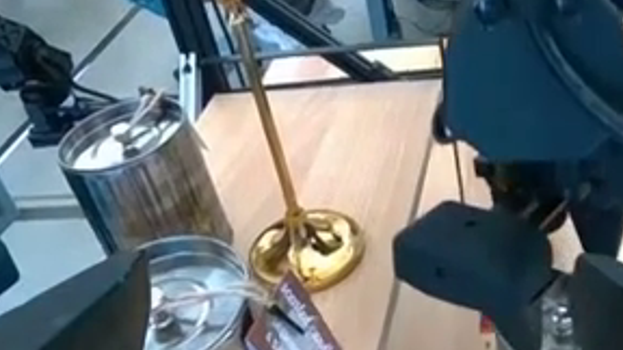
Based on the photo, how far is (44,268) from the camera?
2135 millimetres

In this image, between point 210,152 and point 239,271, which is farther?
point 210,152

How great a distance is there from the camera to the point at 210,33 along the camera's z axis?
0.790 metres

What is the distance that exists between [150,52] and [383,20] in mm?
1536

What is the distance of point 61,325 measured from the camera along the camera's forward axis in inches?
3.06

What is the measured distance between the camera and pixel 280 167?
367mm

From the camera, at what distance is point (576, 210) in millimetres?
317

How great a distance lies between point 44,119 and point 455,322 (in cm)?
61.9

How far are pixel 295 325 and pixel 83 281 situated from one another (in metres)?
0.186

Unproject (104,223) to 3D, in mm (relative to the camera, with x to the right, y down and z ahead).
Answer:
(-114, 27, 385)

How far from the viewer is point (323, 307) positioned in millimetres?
373

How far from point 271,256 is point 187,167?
0.231ft

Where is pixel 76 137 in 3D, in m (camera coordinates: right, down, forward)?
(-0.135, -0.022, 0.401)

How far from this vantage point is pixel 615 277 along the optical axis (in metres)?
0.096

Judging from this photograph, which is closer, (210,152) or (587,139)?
(587,139)

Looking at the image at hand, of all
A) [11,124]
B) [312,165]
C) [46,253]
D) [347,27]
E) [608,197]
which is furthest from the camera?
[11,124]

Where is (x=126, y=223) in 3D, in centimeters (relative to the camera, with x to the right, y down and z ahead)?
(-10.1, 2.6, 38.1)

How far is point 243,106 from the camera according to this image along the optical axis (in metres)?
0.575

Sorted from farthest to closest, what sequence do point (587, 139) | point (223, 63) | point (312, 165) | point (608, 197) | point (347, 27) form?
point (347, 27)
point (223, 63)
point (312, 165)
point (608, 197)
point (587, 139)

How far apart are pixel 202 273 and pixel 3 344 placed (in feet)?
0.683

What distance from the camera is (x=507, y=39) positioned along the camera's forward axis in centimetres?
23.9

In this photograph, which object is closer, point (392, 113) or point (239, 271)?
point (239, 271)

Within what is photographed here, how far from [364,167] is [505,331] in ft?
0.554
